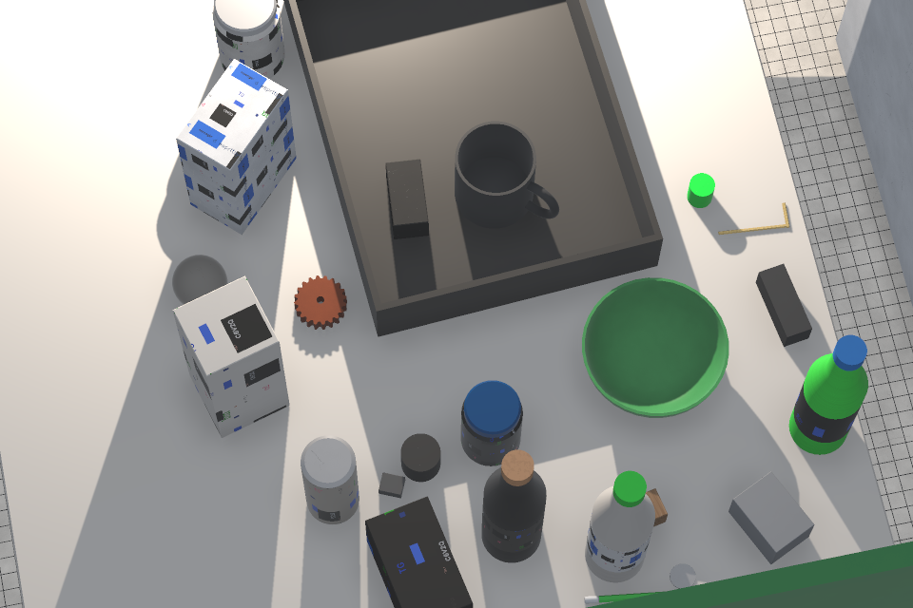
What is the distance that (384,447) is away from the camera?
2716mm

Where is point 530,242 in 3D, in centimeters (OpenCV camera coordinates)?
(7.7, -6.4, 279.3)

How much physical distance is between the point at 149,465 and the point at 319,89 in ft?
1.394

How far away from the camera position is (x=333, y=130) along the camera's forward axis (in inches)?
111.67

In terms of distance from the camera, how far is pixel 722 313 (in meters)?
2.769

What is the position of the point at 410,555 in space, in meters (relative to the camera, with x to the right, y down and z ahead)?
(-0.045, 0.243, 2.598)

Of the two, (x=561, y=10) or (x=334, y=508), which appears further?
(x=561, y=10)

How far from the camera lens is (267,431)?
2721 millimetres

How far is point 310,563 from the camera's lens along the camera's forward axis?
2.672 metres

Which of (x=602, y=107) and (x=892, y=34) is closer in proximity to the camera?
(x=602, y=107)

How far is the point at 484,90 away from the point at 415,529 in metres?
0.514

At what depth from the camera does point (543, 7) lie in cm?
288.9

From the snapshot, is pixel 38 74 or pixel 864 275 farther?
pixel 864 275

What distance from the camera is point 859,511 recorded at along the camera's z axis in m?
2.695

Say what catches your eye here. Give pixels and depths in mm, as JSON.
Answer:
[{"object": "bowl", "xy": [655, 347], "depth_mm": 2752}, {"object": "block", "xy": [784, 305], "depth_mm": 2741}]

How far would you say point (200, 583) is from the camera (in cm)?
266.4

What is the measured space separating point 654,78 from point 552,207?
221 millimetres

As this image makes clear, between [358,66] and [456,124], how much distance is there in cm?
12.5
